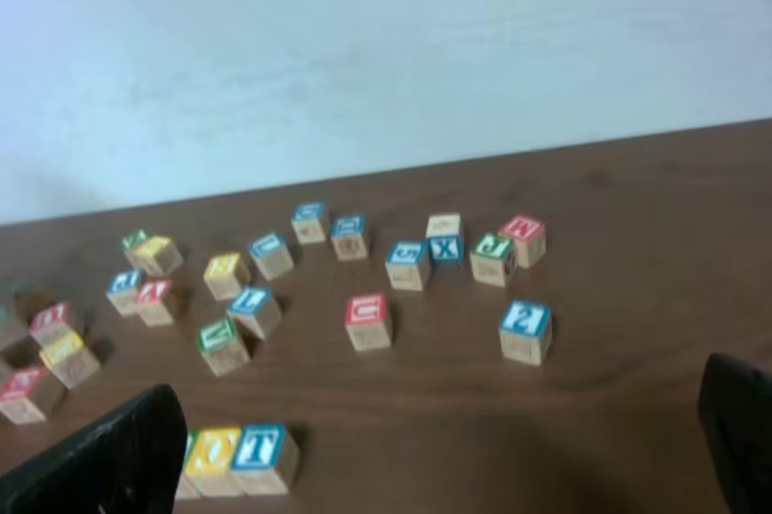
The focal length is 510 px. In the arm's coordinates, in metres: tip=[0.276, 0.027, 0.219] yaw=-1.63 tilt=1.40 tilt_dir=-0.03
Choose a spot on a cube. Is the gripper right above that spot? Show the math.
Cube: pixel (409, 268)
Where the gripper would land: below the image
Offset right in the image: about -0.048 m
Offset up in the image: about 0.285 m
Image right, in the arm's axes = (cos(yaw), sin(yaw)) = (cos(-1.63), sin(-1.63)) = (-0.059, -0.998)
Image up, in the arm's axes = (-sin(yaw), cos(yaw)) = (0.998, -0.059)
Move = offset right * image right + offset up * image up = -0.048 * (-0.059, -0.998) + 0.285 * (0.998, -0.059) = (0.287, 0.031) m
Target = tip + move = (0.276, 0.027) + (0.287, 0.031) = (0.563, 0.058) m
Distance to move = sqrt(0.287^2 + 0.031^2) = 0.289 m
Lined up (within 0.02 m)? 0.289 >= 0.02, so no
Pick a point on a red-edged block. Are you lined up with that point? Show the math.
Red-edged block: pixel (368, 316)
Where the gripper would land: below the image
Offset right in the image: about -0.078 m
Offset up in the image: about 0.228 m
Image right, in the arm's axes = (cos(yaw), sin(yaw)) = (cos(-1.63), sin(-1.63)) = (-0.059, -0.998)
Image up, in the arm's axes = (-sin(yaw), cos(yaw)) = (0.998, -0.059)
Move = offset right * image right + offset up * image up = -0.078 * (-0.059, -0.998) + 0.228 * (0.998, -0.059) = (0.232, 0.064) m
Target = tip + move = (0.276, 0.027) + (0.232, 0.064) = (0.508, 0.091) m
Distance to move = sqrt(0.232^2 + 0.064^2) = 0.241 m
Lined up (within 0.02 m)? 0.241 >= 0.02, so no
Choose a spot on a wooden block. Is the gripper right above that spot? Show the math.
Wooden block: pixel (266, 458)
Where the gripper would land: below the image
Offset right in the image: about -0.132 m
Offset up in the image: about 0.118 m
Image right, in the arm's axes = (cos(yaw), sin(yaw)) = (cos(-1.63), sin(-1.63)) = (-0.059, -0.998)
Image up, in the arm's axes = (-sin(yaw), cos(yaw)) = (0.998, -0.059)
Move = offset right * image right + offset up * image up = -0.132 * (-0.059, -0.998) + 0.118 * (0.998, -0.059) = (0.126, 0.125) m
Target = tip + move = (0.276, 0.027) + (0.126, 0.125) = (0.402, 0.152) m
Distance to move = sqrt(0.126^2 + 0.125^2) = 0.177 m
Lined up (within 0.02 m)? 0.177 >= 0.02, so no
